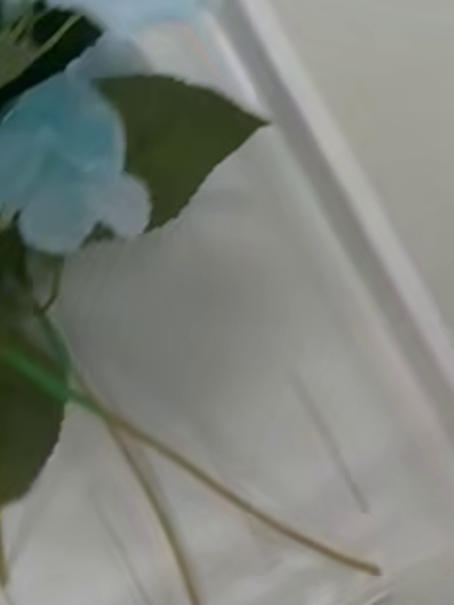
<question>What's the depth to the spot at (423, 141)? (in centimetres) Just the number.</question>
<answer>39.7</answer>
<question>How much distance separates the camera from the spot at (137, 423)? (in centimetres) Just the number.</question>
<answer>35.4</answer>
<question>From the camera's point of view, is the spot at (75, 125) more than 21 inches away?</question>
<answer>Nope</answer>
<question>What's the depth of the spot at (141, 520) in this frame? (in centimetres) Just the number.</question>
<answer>34.7</answer>
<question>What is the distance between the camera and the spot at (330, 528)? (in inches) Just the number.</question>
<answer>13.9</answer>
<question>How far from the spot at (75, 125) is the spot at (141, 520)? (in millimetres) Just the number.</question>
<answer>185</answer>
